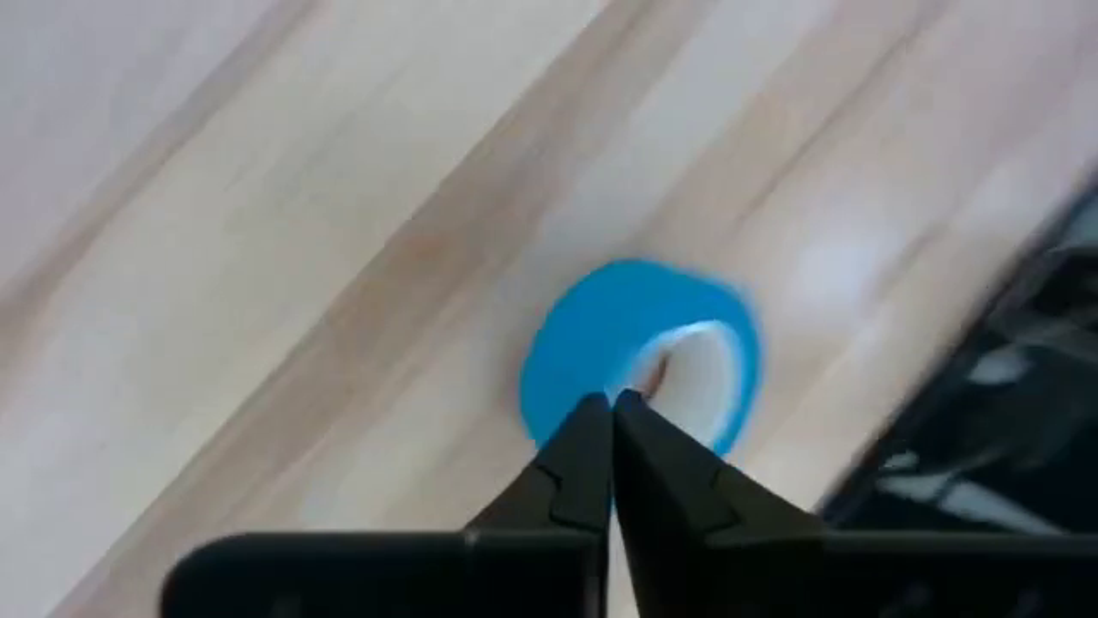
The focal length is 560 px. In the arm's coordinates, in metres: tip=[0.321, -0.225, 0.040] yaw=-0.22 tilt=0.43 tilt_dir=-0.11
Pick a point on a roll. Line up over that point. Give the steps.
Roll: pixel (639, 359)
Where the gripper would land: (522, 342)
Gap right in the image ≈ 0.017 m
Gap up in the image ≈ 0.003 m
Image right, in the arm's axes = (cos(yaw), sin(yaw)) = (cos(-0.22), sin(-0.22)) = (0.976, -0.218)
Image up, in the arm's axes = (-sin(yaw), cos(yaw)) = (0.218, 0.976)
Move = gap right · image right + gap up · image up = 0.017 · (0.976, -0.218) + 0.003 · (0.218, 0.976) = (0.017, -0.001) m
Target = tip + move = (0.321, -0.225) + (0.017, -0.001) = (0.338, -0.226) m
Distance to move = √(0.017² + (-0.001)²) = 0.017 m
Lined up before the move (within 0.02 m)? 0.017 < 0.02, so yes
